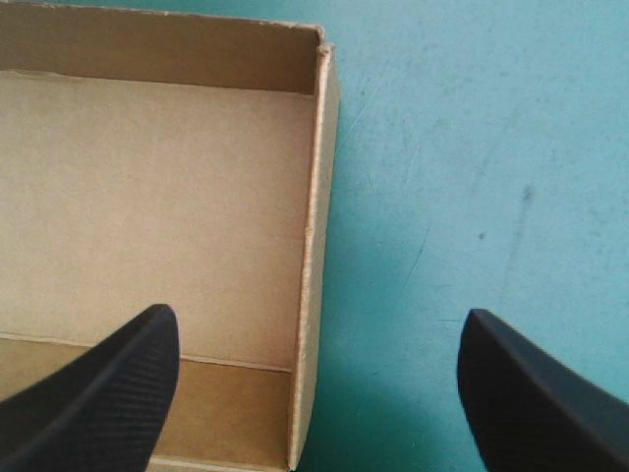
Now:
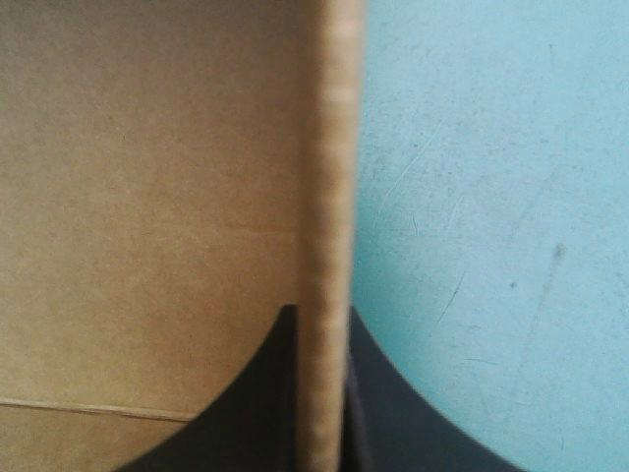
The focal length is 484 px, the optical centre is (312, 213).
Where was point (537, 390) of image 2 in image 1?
hidden
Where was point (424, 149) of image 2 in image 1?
[373, 97]
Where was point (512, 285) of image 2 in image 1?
[481, 237]
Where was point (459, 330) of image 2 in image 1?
[428, 291]
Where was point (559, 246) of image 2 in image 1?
[528, 189]
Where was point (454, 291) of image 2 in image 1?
[420, 250]
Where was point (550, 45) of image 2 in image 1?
out of view
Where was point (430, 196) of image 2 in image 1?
[385, 148]
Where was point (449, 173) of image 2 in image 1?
[403, 121]
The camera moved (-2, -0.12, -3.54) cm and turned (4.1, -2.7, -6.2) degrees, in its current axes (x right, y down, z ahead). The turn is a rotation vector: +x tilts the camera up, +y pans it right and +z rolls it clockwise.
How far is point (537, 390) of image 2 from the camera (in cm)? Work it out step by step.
Match in image 1: hidden, so can't triangulate
Depth by eye ≈ 31.8 cm
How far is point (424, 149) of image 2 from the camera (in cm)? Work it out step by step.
Match in image 1: (373, 97)
Lens distortion: small
Corrected for the turn = (373, 97) rotated by (-4.1, 2.7, 6.2) degrees = (406, 141)
Parallax in x = 406 - 424 = -18 px
Pixels from centre = 406 - 312 = 94 px
Depth = (focal length · move right - pixels from centre · move ahead) / parallax = (484 · (-2) - 94 · (-3.54)) / (-18) = (-968 - (-332.76)) / (-18) = -635.24 / (-18) = 35.3 cm
